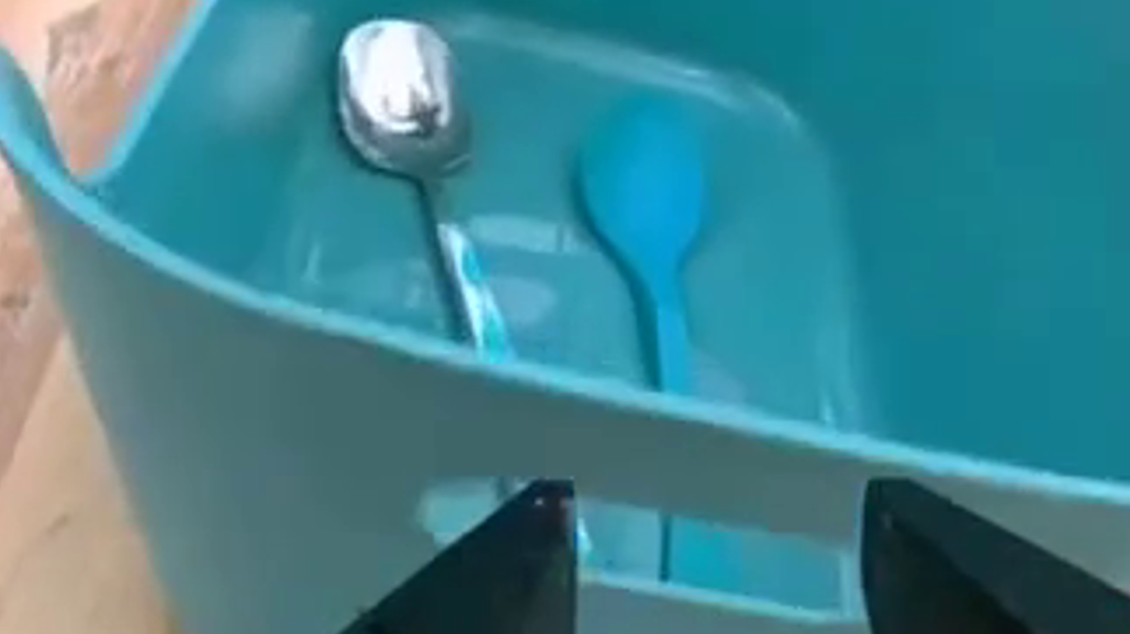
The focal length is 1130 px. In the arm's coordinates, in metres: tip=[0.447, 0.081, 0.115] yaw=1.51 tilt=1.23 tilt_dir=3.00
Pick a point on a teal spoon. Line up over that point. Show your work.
Teal spoon: at (638, 201)
Where the gripper would land: below the picture
Error right in the picture ≈ 0.019 m
Error up in the picture ≈ 0.198 m
Picture right, in the arm's axes = (cos(yaw), sin(yaw)) = (cos(1.51), sin(1.51)) = (0.061, 0.998)
Picture up, in the arm's axes = (-sin(yaw), cos(yaw)) = (-0.998, 0.061)
Move = error right · picture right + error up · picture up = 0.019 · (0.061, 0.998) + 0.198 · (-0.998, 0.061) = (-0.196, 0.031) m
Goal = tip + move = (0.447, 0.081) + (-0.196, 0.031) = (0.251, 0.112) m
Distance to move = √((-0.196)² + 0.031²) = 0.198 m
Lined up before the move (within 0.02 m)? 0.198 ≥ 0.02, so no
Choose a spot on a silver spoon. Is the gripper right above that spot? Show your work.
Silver spoon: at (400, 85)
Where the gripper would land: below the picture
Error right in the picture ≈ -0.052 m
Error up in the picture ≈ 0.213 m
Picture right, in the arm's axes = (cos(yaw), sin(yaw)) = (cos(1.51), sin(1.51)) = (0.061, 0.998)
Picture up, in the arm's axes = (-sin(yaw), cos(yaw)) = (-0.998, 0.061)
Move = error right · picture right + error up · picture up = -0.052 · (0.061, 0.998) + 0.213 · (-0.998, 0.061) = (-0.216, -0.039) m
Goal = tip + move = (0.447, 0.081) + (-0.216, -0.039) = (0.231, 0.042) m
Distance to move = √((-0.216)² + (-0.039)²) = 0.219 m
Lined up (within 0.02 m)? 0.219 ≥ 0.02, so no
